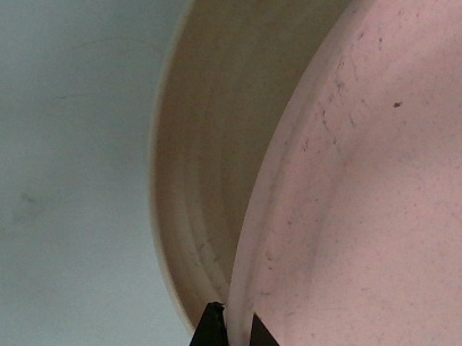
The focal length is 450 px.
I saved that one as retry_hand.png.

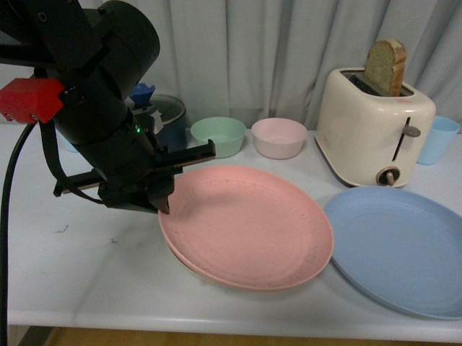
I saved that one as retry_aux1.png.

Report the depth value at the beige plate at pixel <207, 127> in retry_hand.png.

About 15.9 centimetres.

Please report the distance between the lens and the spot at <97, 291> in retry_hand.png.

About 16.9 centimetres.

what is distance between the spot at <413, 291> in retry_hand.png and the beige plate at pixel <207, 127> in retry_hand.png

About 8.3 centimetres.

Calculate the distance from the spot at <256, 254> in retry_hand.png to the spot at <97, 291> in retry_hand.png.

About 10.6 centimetres.

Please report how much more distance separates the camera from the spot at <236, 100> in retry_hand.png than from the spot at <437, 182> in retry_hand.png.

About 2.5 centimetres.

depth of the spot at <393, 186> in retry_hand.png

About 12.8 centimetres.

